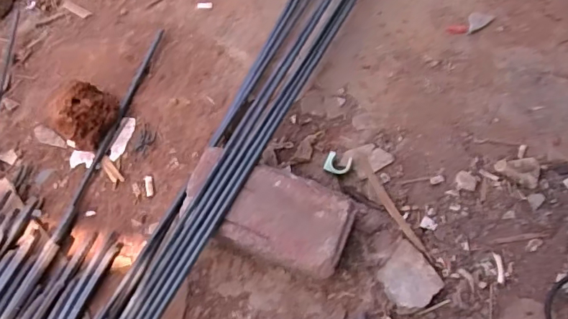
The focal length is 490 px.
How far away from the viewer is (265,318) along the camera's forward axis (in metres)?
0.56

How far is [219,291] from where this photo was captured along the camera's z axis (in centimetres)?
58.0

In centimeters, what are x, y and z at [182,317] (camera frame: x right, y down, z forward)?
(-11.6, 18.1, 56.4)

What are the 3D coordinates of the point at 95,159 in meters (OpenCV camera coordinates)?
(-0.247, 0.000, 0.647)

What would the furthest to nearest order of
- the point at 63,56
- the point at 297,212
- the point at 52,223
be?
the point at 63,56 → the point at 52,223 → the point at 297,212

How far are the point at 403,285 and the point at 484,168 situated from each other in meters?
0.19

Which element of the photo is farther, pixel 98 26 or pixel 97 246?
pixel 98 26

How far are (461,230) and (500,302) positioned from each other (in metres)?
0.09

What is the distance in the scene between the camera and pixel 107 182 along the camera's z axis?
0.64 m

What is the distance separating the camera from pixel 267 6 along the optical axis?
746 mm

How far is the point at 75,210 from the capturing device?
62.1 cm

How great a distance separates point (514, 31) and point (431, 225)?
0.32m

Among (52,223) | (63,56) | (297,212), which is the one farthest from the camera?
(63,56)

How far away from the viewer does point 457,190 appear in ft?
2.01

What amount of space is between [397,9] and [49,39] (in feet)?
1.71

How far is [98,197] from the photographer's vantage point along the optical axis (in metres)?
0.63

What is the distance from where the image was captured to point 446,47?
0.69 m

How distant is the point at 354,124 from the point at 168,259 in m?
0.30

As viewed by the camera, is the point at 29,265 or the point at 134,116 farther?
the point at 134,116

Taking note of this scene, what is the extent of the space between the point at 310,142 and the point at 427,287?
0.23 metres

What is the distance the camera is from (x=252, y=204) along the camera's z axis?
22.07 inches

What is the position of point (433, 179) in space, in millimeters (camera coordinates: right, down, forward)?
(189, 25, 623)
